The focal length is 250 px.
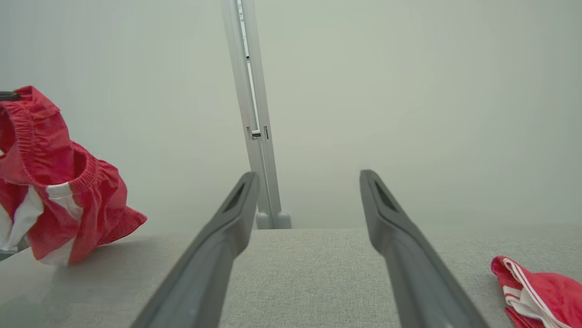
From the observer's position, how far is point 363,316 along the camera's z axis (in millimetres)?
262

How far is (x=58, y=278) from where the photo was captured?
0.387 meters

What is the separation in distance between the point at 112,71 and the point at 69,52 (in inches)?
5.83

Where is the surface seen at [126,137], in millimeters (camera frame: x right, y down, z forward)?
(-497, -80, 776)

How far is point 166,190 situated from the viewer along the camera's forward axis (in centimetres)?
81.0

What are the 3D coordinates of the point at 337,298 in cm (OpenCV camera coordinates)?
(5.2, 15.2, 28.7)

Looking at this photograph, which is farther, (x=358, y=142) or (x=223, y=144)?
(x=223, y=144)

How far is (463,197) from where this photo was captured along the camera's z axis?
0.658 meters

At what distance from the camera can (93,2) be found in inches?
26.11

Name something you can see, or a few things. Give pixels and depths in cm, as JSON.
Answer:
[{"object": "pale wall", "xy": [434, 77], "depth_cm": 58.4}, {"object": "metal post", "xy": [251, 102], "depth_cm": 68.0}]

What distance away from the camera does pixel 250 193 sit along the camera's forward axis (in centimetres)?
9.8

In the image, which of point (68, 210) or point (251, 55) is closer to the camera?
point (68, 210)

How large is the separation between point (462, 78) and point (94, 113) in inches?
40.03

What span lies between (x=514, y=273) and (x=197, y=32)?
29.91 inches

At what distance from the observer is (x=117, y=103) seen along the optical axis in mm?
745

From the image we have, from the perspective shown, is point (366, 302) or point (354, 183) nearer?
point (366, 302)

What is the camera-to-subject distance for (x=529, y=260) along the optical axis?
30.7 centimetres

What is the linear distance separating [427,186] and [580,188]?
1.264 ft
